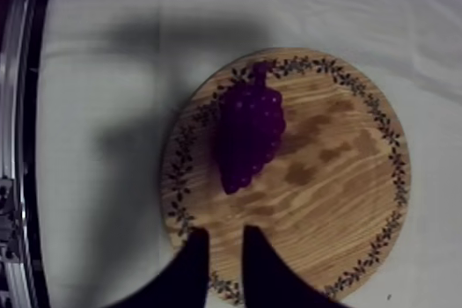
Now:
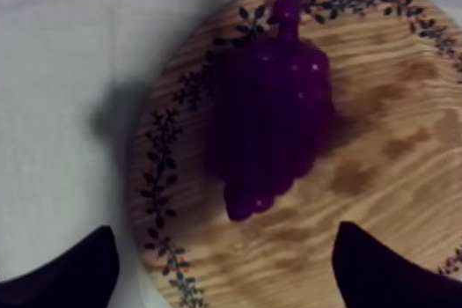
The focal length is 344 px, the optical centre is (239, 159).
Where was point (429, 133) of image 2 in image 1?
[350, 145]
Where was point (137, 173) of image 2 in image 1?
[168, 164]
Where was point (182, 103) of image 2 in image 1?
[198, 122]
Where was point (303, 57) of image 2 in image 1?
[268, 94]
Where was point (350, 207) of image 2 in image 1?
[299, 193]
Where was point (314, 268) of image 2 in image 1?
[280, 237]
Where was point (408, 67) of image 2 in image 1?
[333, 104]
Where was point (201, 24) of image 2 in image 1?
[209, 77]
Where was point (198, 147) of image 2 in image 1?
[206, 149]
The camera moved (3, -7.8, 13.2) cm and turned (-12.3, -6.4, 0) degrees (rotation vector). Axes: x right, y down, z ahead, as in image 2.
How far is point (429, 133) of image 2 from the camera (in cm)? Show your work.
In image 1: (350, 145)
Lens distortion: too large to triangulate
Estimated depth ~ 22.9 cm
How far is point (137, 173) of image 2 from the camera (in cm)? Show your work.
In image 1: (168, 164)
Lens distortion: small
Without the rotation = (168, 164) rotated by (12.3, 6.4, 0) degrees = (206, 90)
Parallax in y = 90 - 173 = -83 px
Pixels from centre = 90 - 159 = -69 px
Depth = (focal length * move down - pixels from centre * move ahead) / parallax = (344 * (-7.8) - (-69) * 13.2) / (-83) = (-2683.2 - (-910.8)) / (-83) = -1772.4 / (-83) = 21.4 cm
